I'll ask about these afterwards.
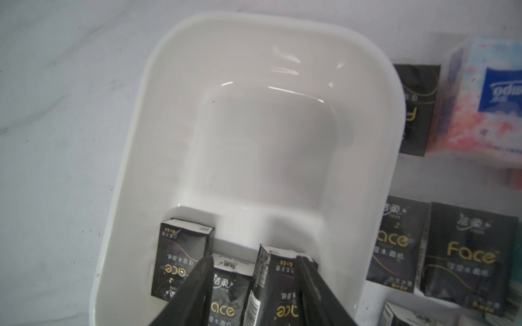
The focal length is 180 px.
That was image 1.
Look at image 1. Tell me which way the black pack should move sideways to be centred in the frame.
left
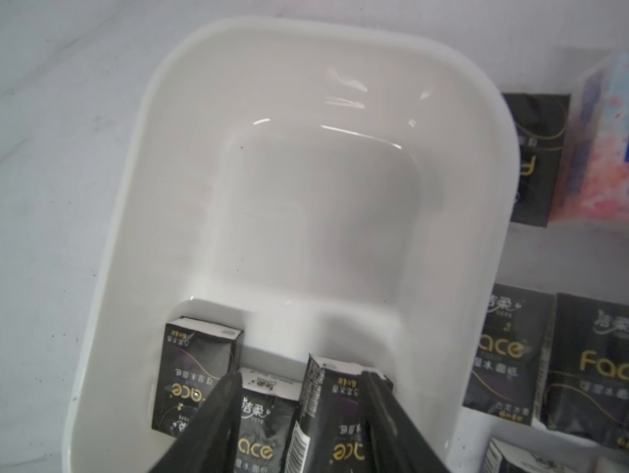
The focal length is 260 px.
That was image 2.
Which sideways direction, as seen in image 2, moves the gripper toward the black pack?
right
